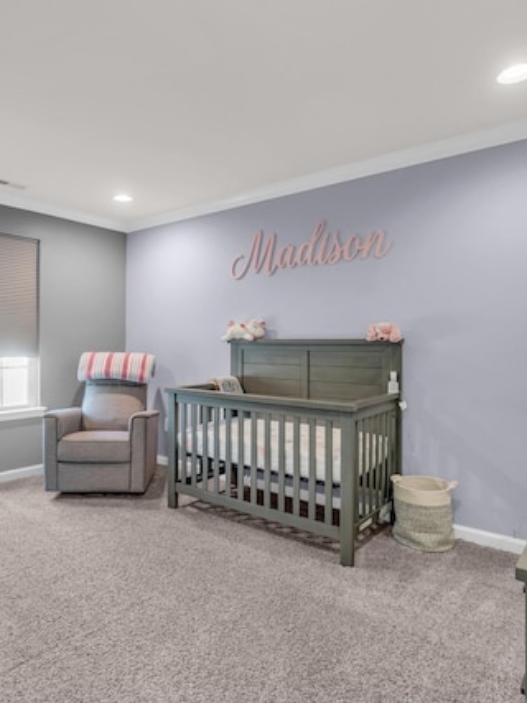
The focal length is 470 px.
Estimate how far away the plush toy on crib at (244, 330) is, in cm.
371.3
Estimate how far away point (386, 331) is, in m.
3.006
